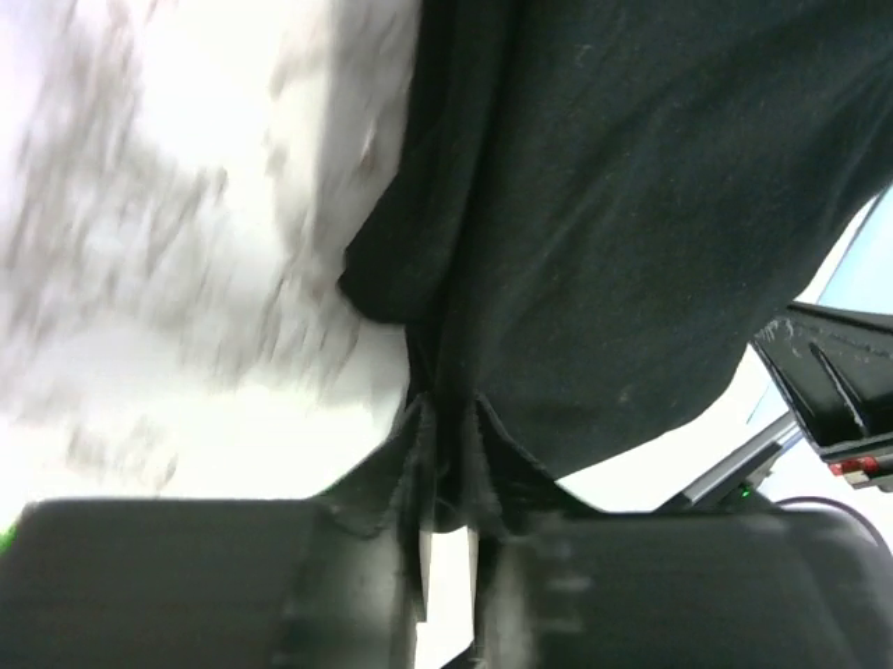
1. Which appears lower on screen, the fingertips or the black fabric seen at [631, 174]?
The fingertips.
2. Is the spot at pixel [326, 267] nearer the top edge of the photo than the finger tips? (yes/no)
Yes.
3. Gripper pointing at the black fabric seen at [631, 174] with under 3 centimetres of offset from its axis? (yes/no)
No.
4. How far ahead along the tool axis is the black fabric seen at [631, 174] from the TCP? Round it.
6 centimetres.
